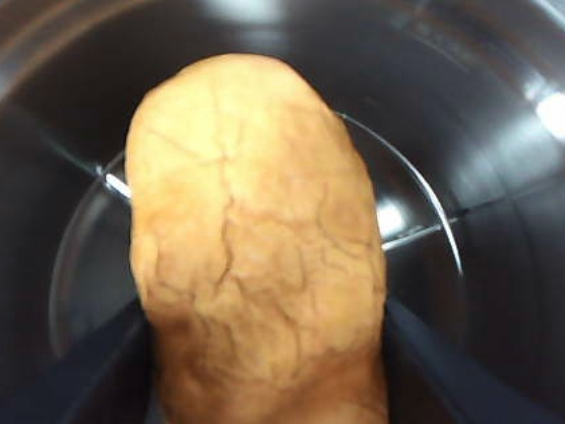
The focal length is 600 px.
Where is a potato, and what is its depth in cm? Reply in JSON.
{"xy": [259, 265], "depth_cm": 10.5}
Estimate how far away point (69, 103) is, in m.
0.134
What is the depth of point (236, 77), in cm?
12.2
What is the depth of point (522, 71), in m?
0.127
